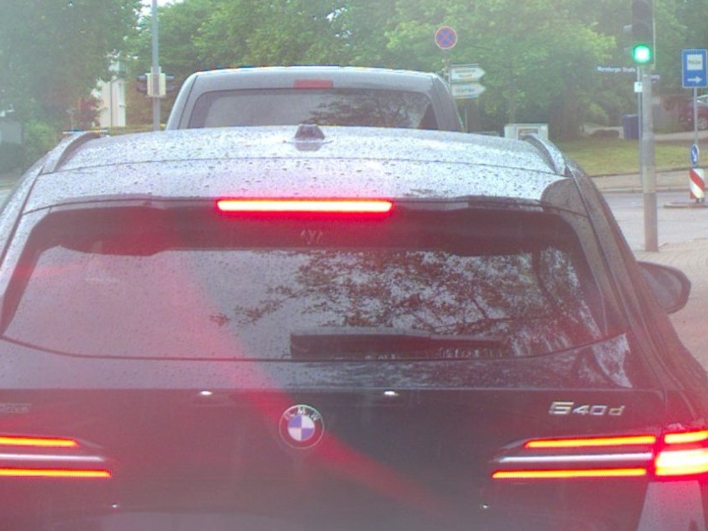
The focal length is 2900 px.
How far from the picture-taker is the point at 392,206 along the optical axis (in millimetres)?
5286

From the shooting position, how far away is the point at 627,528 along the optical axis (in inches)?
212

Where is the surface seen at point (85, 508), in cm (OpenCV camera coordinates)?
(-49, 44, 534)

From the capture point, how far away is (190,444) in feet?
17.5

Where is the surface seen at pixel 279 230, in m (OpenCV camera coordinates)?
(-0.15, -0.07, 5.64)

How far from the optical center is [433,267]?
5369 millimetres

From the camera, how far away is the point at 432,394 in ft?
17.6

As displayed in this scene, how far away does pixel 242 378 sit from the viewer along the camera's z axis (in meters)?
5.30

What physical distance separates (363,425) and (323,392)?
95 mm

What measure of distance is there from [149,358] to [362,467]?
443mm

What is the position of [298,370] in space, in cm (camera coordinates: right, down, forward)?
(-10, 19, 533)

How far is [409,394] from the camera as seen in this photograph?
5.32 metres

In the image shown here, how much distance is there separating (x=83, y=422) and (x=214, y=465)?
26 centimetres

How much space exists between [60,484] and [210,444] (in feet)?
0.93

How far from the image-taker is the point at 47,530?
17.6ft

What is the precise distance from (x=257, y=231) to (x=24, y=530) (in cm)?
74

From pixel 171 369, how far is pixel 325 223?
0.39 meters

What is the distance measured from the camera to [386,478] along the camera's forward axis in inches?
209
